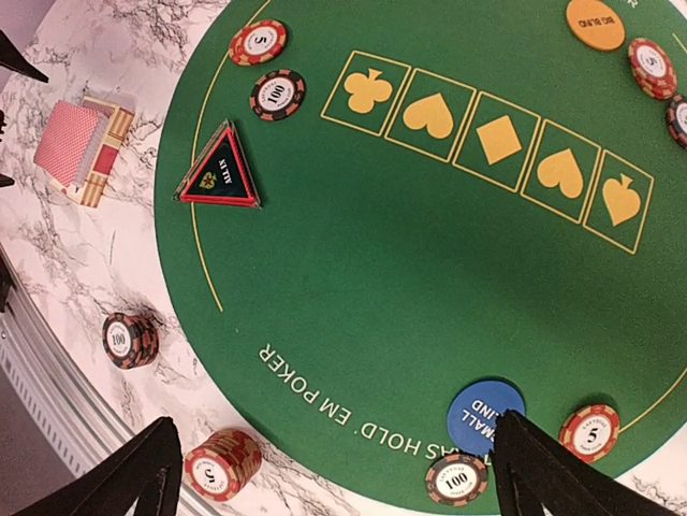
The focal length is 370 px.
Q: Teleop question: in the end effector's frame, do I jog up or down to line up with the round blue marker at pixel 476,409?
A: down
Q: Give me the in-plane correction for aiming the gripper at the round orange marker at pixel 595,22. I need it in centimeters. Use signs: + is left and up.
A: (-19.1, +15.9)
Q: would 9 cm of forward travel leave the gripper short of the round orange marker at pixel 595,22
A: yes
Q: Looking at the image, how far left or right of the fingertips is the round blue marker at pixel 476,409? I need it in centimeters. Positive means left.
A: -8.3
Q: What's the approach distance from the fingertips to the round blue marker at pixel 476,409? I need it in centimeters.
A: 7.4
